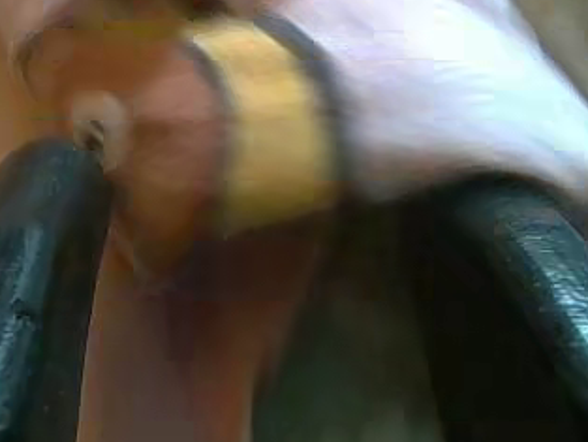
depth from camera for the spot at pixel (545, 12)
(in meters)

0.253 meters

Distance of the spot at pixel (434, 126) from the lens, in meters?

0.086 meters

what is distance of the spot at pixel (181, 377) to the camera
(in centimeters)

12.2 centimeters

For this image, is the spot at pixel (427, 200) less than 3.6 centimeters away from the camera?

No

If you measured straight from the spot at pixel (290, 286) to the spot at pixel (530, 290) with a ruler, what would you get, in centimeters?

4.8 centimeters

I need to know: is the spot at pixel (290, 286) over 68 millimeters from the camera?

Yes

